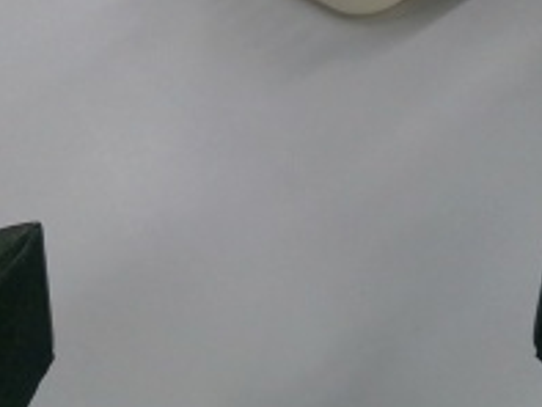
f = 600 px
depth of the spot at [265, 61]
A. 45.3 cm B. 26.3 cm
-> B
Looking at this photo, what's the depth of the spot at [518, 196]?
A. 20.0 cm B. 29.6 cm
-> A
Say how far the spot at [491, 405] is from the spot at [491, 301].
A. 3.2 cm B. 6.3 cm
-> A
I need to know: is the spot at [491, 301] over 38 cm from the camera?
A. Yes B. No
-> B
